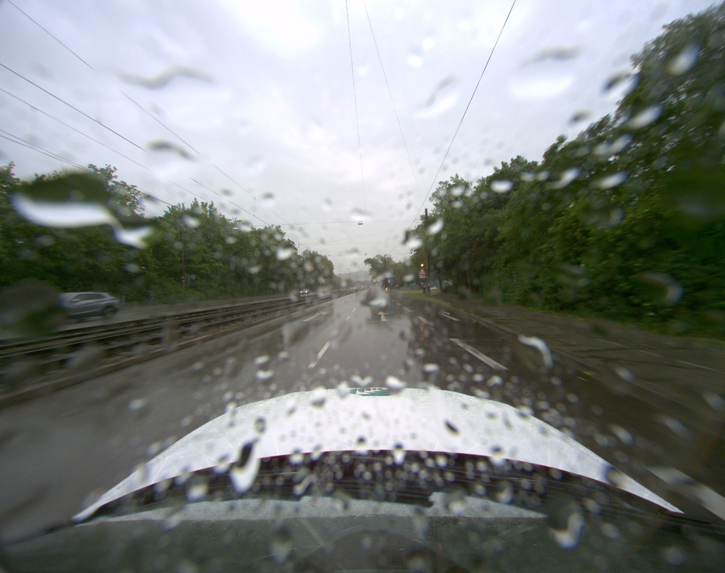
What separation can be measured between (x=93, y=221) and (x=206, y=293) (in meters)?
17.1

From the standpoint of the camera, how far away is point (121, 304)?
16825 mm

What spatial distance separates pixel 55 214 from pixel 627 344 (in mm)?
39989

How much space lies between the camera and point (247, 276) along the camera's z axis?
2132 inches

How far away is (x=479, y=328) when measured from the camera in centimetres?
989

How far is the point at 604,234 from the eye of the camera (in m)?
8.68

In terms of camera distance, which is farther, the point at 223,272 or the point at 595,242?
the point at 223,272

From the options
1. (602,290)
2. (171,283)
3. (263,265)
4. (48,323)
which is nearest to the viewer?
(602,290)

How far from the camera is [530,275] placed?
1643 cm

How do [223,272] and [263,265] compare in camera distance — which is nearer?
[223,272]

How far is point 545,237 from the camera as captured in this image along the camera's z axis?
13.8 meters

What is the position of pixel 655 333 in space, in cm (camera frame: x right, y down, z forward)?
(801, 132, 755)

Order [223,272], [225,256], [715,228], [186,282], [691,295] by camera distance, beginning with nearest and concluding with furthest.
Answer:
[715,228] → [691,295] → [186,282] → [223,272] → [225,256]

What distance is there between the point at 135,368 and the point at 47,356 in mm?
2706

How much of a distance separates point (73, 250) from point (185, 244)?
20.7m

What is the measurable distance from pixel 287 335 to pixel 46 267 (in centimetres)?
2462

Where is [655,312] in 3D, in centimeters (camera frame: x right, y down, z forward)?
(838, 78, 790)

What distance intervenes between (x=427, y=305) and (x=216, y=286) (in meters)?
33.9

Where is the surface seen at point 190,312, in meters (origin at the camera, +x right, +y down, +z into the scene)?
(-10.95, 1.69, 16.75)

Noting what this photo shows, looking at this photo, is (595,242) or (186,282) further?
(186,282)

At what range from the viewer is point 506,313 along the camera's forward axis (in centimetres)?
1375

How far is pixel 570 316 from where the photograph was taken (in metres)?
11.6

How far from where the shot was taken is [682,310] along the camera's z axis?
7.19 meters
